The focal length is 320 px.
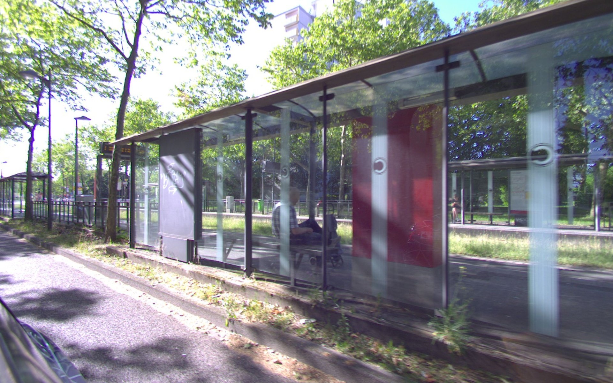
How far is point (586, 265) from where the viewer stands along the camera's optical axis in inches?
252

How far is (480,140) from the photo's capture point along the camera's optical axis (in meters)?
32.5

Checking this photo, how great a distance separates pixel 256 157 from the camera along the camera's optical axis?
4396mm

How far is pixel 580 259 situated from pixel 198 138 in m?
7.91

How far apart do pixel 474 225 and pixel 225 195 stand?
434 inches

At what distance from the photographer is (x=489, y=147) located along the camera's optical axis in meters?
39.7

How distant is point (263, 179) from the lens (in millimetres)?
21380

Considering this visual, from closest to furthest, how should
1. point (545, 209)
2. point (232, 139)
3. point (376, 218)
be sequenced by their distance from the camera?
1. point (545, 209)
2. point (376, 218)
3. point (232, 139)

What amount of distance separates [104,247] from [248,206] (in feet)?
18.7

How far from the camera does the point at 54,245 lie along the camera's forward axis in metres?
8.90

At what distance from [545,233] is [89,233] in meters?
12.5

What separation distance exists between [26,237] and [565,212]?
47.4ft

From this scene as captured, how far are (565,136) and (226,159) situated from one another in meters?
4.08

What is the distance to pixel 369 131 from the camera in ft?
11.2

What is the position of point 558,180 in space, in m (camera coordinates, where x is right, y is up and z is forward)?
(1.84, 0.07, 2.28)

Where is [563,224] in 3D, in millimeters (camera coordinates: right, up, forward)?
(1828, -234, 2226)

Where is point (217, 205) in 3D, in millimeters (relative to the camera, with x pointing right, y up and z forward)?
(-1301, -229, 4913)

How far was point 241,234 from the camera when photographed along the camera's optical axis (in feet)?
29.9

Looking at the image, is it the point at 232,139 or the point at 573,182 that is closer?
the point at 573,182

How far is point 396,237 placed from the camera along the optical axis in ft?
32.0

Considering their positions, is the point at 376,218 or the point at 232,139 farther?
the point at 232,139

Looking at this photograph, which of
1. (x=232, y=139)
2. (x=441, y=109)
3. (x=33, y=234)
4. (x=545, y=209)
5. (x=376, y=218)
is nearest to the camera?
(x=545, y=209)

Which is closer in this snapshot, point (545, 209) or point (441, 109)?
point (545, 209)
